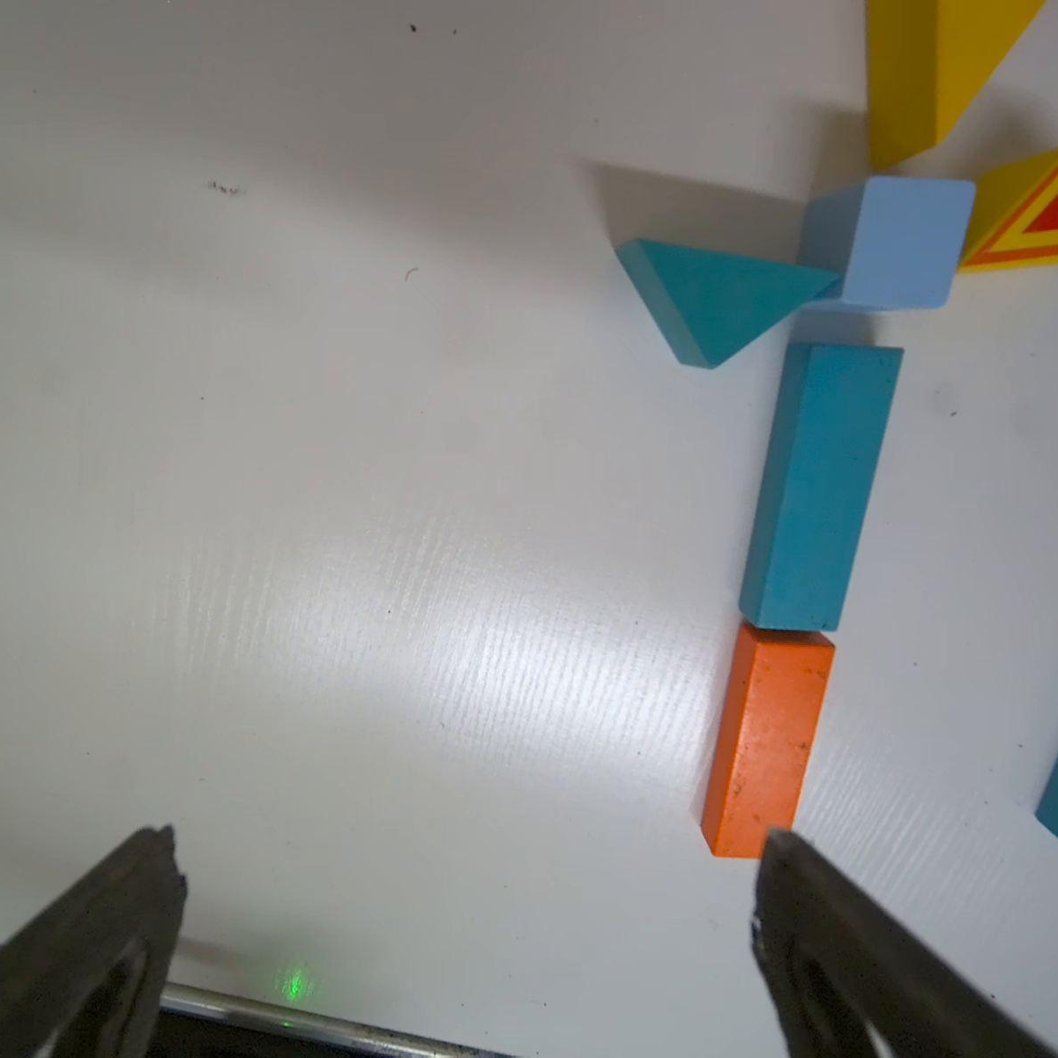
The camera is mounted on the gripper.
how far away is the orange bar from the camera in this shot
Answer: 8 inches.
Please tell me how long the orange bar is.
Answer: 4 inches.
